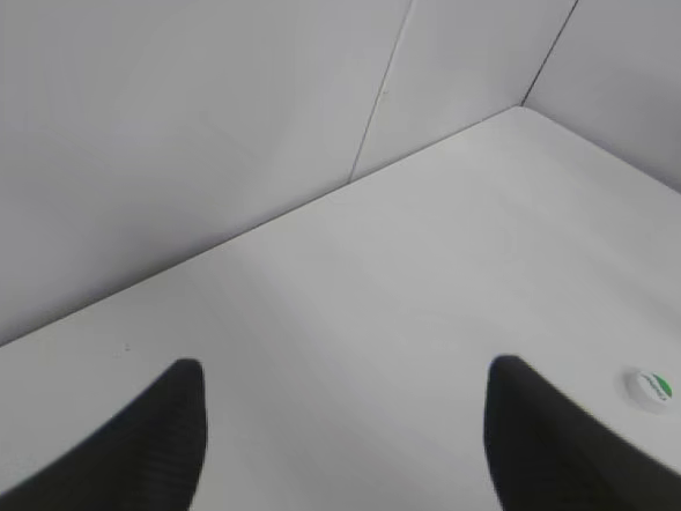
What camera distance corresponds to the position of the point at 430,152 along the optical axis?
2.169 feet

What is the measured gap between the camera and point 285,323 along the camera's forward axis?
412 mm

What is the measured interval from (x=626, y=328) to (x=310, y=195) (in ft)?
0.997

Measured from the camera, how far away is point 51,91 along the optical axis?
26.9cm

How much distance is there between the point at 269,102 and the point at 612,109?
0.572 m

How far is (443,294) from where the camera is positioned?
0.481 meters

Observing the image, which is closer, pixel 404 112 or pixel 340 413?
pixel 340 413

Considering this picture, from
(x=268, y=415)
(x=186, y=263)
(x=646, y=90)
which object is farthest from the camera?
(x=646, y=90)

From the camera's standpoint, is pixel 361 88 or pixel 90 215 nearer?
pixel 90 215

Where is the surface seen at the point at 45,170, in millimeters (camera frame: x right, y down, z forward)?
(-154, -44, 296)

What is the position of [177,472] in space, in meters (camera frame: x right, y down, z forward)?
(-0.028, 0.037, 0.098)

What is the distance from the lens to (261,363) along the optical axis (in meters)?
0.380

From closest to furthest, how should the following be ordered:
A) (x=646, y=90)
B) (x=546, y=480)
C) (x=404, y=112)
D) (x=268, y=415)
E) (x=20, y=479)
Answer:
(x=546, y=480)
(x=20, y=479)
(x=268, y=415)
(x=404, y=112)
(x=646, y=90)

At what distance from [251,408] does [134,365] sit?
7.7 cm

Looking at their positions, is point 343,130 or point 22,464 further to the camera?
point 343,130

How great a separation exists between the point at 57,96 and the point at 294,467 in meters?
0.235

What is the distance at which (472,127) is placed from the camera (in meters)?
0.736

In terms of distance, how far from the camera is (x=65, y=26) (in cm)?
25.4

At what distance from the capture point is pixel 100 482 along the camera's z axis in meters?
0.076

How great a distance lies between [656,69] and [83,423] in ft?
2.456

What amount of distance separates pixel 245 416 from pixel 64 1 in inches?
9.50

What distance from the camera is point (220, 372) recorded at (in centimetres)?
36.7

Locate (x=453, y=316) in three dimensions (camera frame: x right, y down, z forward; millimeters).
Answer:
(92, 49, 464)
